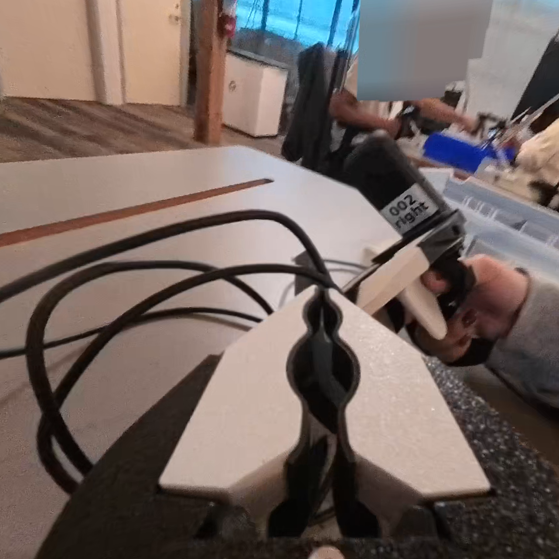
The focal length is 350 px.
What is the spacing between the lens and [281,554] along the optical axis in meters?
0.046

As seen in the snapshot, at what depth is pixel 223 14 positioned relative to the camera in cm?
329.5

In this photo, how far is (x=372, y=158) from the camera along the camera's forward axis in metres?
0.281

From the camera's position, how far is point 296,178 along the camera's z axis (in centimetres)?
71.6

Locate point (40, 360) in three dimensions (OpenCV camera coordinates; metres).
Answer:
(-0.075, 0.028, 0.122)

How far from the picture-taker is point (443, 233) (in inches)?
8.32

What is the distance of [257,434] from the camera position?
71 mm

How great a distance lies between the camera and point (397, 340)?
97 mm

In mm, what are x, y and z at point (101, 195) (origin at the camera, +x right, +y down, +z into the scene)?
(-200, -92, 457)

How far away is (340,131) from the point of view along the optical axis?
6.928 feet

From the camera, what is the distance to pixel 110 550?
53 mm
